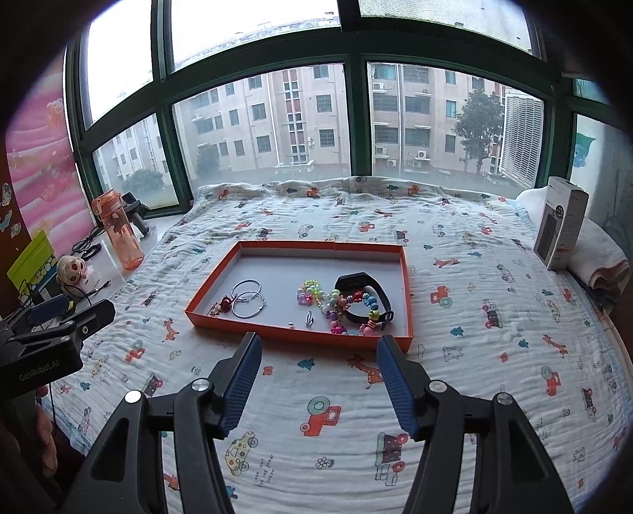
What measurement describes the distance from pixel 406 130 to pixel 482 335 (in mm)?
541

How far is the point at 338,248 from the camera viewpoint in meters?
0.413

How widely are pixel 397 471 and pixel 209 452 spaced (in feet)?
0.640

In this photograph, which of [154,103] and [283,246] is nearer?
[283,246]

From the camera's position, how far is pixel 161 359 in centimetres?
27.3

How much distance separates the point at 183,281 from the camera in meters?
0.414

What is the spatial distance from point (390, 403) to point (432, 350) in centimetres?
8.7

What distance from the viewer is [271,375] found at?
255mm

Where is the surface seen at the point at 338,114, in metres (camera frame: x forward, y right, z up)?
(0.546, 0.054, 0.423)

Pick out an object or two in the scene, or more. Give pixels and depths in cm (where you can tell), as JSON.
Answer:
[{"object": "orange tray", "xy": [222, 322], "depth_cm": 29.4}, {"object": "black wristband", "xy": [366, 289]}, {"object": "tiny ring", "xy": [309, 318]}, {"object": "orange water bottle", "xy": [119, 233]}, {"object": "small red charm", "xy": [226, 303], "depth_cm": 33.9}, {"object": "white carton", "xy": [560, 225]}]

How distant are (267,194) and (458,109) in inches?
23.78

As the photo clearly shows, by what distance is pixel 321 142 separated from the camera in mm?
604

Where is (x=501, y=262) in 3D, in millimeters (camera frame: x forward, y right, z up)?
(367, 350, 21)

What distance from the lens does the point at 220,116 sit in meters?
0.583

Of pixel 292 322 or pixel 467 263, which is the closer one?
pixel 292 322

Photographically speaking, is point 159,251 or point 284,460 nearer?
point 284,460

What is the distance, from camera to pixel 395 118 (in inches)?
20.57

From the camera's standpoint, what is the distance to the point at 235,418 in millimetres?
73
